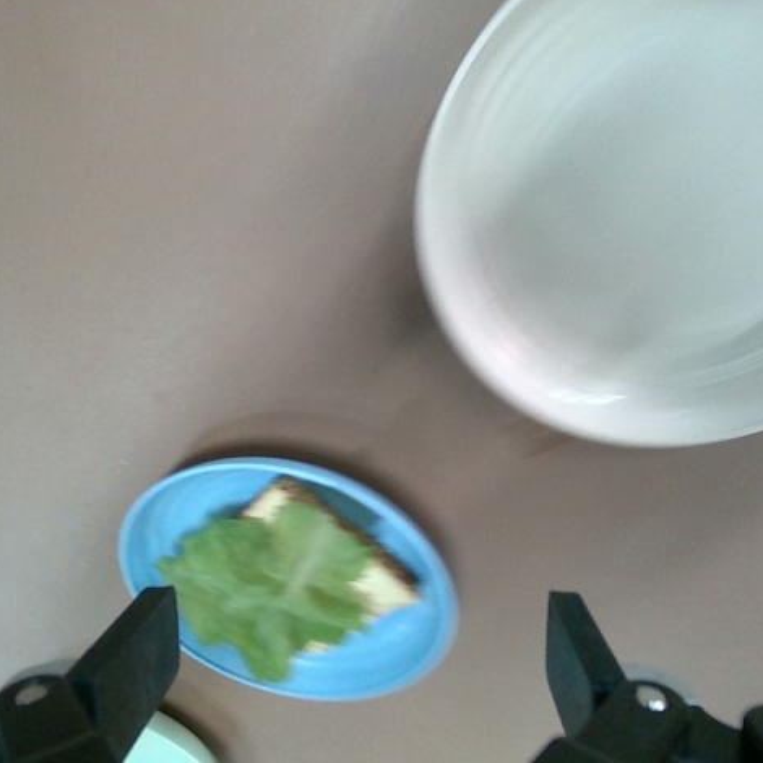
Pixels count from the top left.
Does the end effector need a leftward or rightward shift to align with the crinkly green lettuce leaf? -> left
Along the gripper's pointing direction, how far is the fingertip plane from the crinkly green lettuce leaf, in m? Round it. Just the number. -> 0.19
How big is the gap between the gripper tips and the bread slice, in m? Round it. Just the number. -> 0.20
